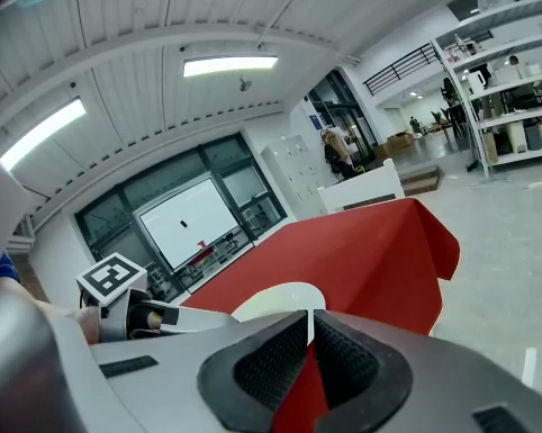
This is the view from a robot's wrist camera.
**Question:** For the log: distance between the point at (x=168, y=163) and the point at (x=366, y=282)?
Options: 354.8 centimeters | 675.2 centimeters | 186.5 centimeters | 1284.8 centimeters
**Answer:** 354.8 centimeters

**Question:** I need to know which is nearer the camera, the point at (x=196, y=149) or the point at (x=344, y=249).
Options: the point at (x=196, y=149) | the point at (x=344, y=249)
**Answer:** the point at (x=344, y=249)

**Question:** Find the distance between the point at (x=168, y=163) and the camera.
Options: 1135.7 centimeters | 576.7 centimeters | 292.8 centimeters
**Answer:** 292.8 centimeters

